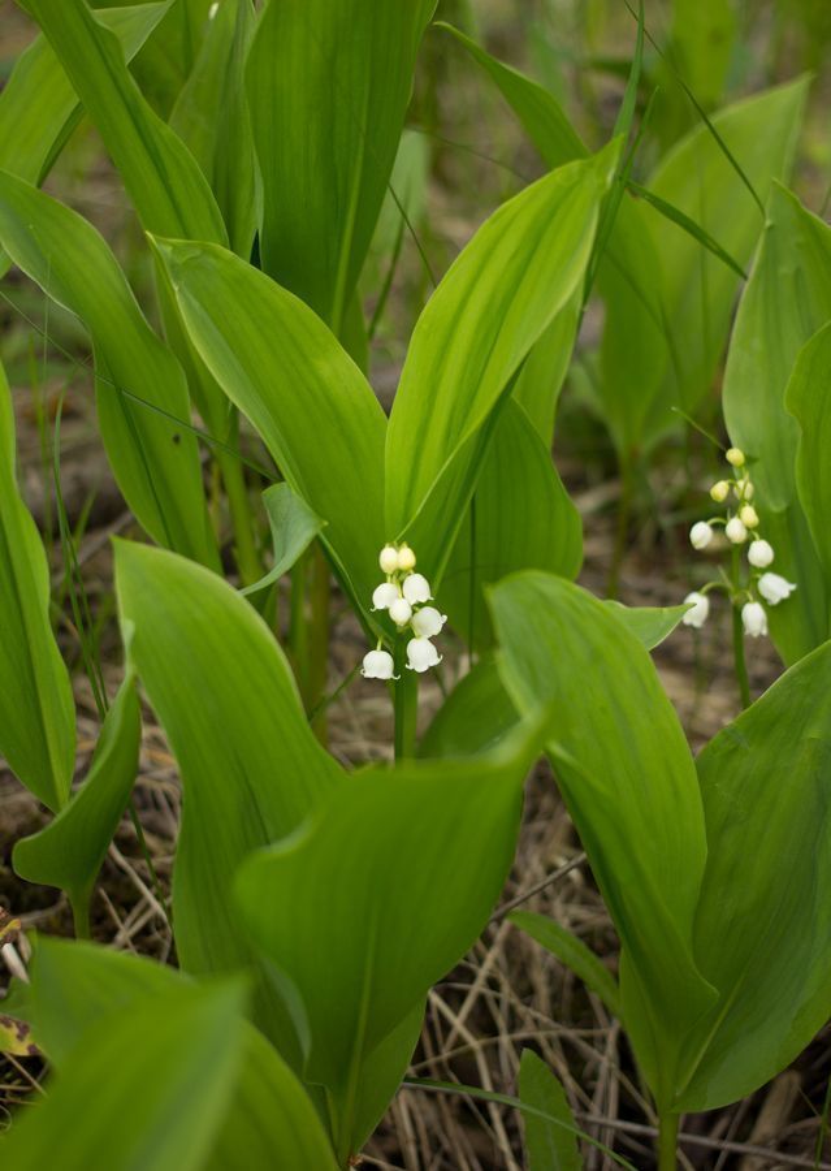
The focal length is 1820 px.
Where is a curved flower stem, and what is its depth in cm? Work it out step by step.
Position in the image: (739, 634)
Endpoints: (734, 545), (743, 708)
Size in the image = sqrt((743 - 734)^2 + (708 - 545)^2) = 163 px
True size ≈ 5.6 cm
Depth = focal length * true size / size in the image = 1820 * 5.6 / 163 = 62.5 cm
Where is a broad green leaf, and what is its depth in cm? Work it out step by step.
Position in the image: (619, 795)
Endpoints: (553, 577), (670, 1100)
Size in the image = sqrt((670 - 553)^2 + (1100 - 577)^2) = 536 px
True size ≈ 14.6 cm
Depth = focal length * true size / size in the image = 1820 * 14.6 / 536 = 49.6 cm
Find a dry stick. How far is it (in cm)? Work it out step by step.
Position in the image: (539, 888)
Endpoints: (489, 920), (585, 856)
Size in the image = sqrt((585 - 489)^2 + (920 - 856)^2) = 115 px
True size ≈ 3.9 cm
Depth = focal length * true size / size in the image = 1820 * 3.9 / 115 = 61.7 cm
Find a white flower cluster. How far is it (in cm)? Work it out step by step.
Position in the image: (739, 536)
Endpoints: (731, 448), (747, 634)
Size in the image = sqrt((747 - 731)^2 + (634 - 448)^2) = 187 px
True size ≈ 6.1 cm
Depth = focal length * true size / size in the image = 1820 * 6.1 / 187 = 59.4 cm
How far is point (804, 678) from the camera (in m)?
0.53
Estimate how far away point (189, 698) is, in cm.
48.7
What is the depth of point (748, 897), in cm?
53.4
